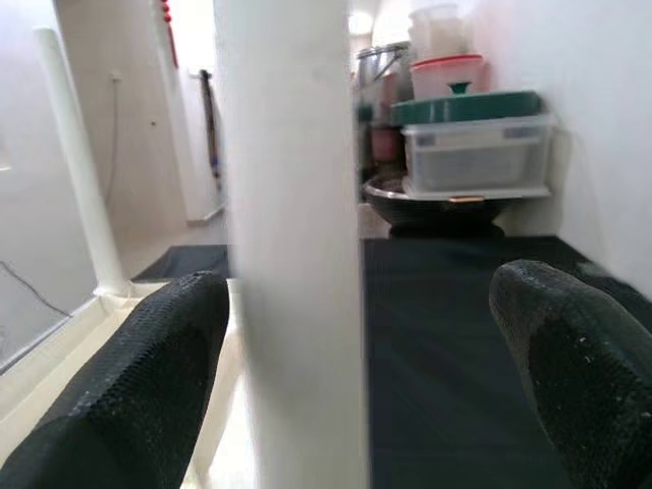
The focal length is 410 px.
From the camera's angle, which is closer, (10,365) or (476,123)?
(10,365)

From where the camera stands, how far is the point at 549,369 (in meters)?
0.075

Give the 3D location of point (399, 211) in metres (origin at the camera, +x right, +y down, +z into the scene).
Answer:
(0.159, -0.069, 0.959)

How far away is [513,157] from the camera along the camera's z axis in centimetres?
85.5

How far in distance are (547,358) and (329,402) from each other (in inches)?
1.84

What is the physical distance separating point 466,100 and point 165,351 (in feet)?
2.992

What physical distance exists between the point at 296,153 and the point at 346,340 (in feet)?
0.139

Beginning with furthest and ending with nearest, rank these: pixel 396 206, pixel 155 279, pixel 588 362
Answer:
1. pixel 396 206
2. pixel 155 279
3. pixel 588 362

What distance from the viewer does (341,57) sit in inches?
3.11

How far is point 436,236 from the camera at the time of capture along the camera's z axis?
0.901m

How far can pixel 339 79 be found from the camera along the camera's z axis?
8.0 cm

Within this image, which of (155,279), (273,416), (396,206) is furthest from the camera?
(396,206)

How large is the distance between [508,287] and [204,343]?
67 mm

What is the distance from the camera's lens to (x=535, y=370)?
80 mm

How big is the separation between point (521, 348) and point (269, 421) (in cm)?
5.8

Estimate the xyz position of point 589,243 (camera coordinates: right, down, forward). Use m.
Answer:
(0.470, 0.005, 0.755)

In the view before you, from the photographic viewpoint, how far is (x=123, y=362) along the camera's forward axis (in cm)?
6.3

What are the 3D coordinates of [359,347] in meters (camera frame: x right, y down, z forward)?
(0.006, 0.024, 0.094)

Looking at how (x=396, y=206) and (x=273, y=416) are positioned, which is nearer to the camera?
(x=273, y=416)

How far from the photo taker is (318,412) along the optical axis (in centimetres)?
9.5

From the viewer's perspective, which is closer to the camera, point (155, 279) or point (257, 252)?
point (257, 252)

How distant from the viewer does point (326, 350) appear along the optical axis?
3.61 inches

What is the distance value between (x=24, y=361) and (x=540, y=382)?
1.654 ft
